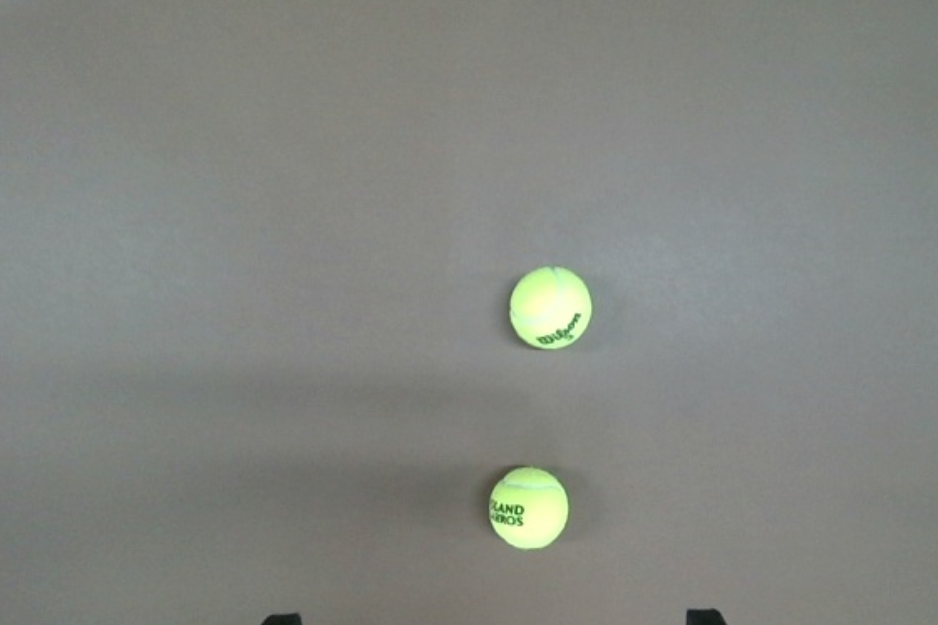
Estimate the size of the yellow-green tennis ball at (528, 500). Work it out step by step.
Actual size ~ 6.7 cm
Endpoints: (528, 468), (528, 548)
Size in pixels = 548 - 468 = 80 px
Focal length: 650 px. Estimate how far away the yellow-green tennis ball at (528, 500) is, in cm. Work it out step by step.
Depth = focal length * actual size / size in pixels = 650 * 6.7 / 80 = 54.4 cm
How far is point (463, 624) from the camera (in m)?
0.61
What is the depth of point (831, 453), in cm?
58.8
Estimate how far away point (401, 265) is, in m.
0.57
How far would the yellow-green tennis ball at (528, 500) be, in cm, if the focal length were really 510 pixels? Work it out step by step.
Depth = focal length * actual size / size in pixels = 510 * 6.7 / 80 = 42.7 cm
